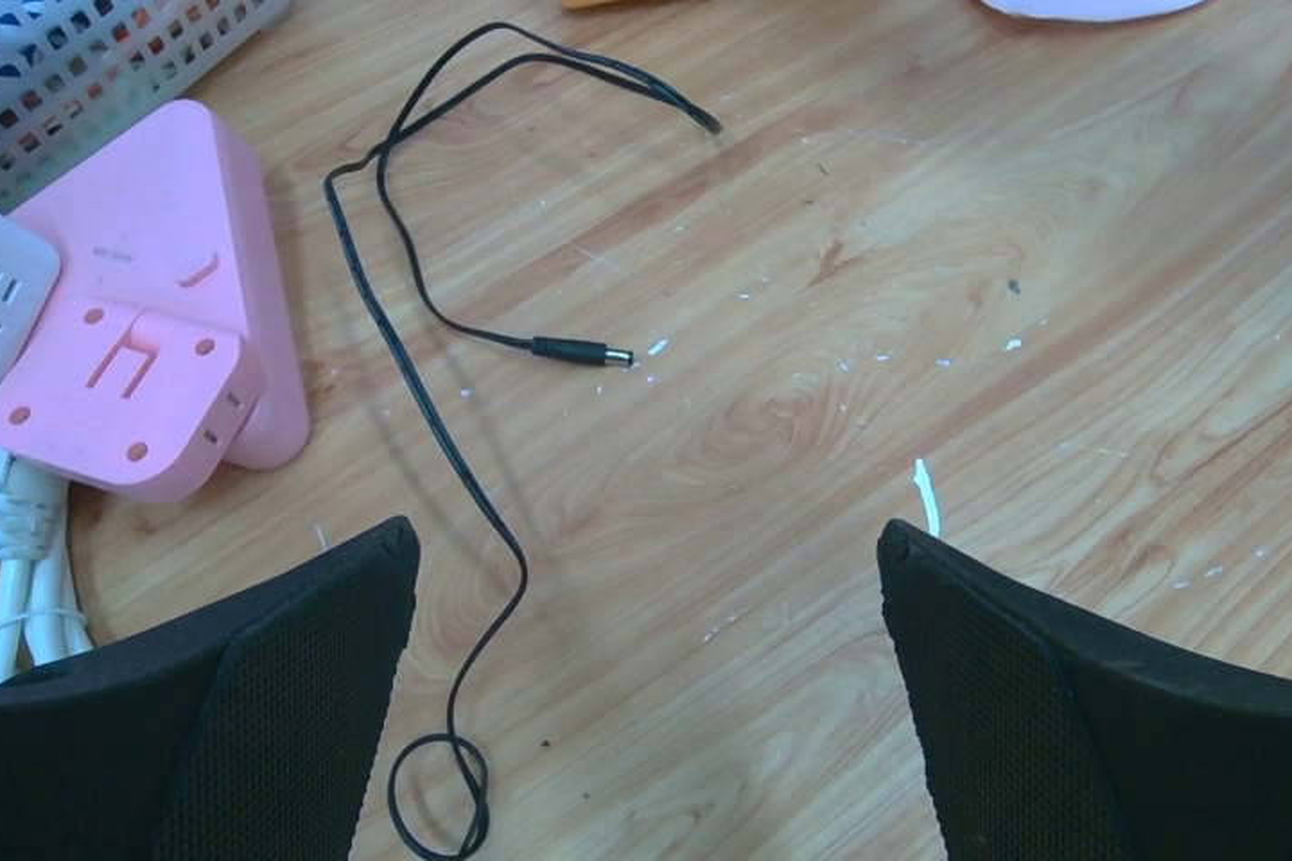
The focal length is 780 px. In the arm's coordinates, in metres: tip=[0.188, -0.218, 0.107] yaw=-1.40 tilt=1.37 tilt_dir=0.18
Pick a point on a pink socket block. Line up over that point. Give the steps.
Pink socket block: at (149, 390)
Going straight down, the gripper lands at: (662, 651)
Offset right in the image ≈ -0.147 m
Offset up in the image ≈ 0.061 m
Image right, in the arm's axes = (cos(yaw), sin(yaw)) = (cos(-1.40), sin(-1.40)) = (0.170, -0.985)
Image up, in the arm's axes = (-sin(yaw), cos(yaw)) = (0.985, 0.170)
Move = offset right * image right + offset up * image up = -0.147 * (0.170, -0.985) + 0.061 * (0.985, 0.170) = (0.035, 0.155) m
Target = tip + move = (0.188, -0.218) + (0.035, 0.155) = (0.223, -0.063) m
Length of the move = sqrt(0.035^2 + 0.155^2) = 0.159 m
Lined up before the move (within 0.02 m)? 0.159 >= 0.02, so no
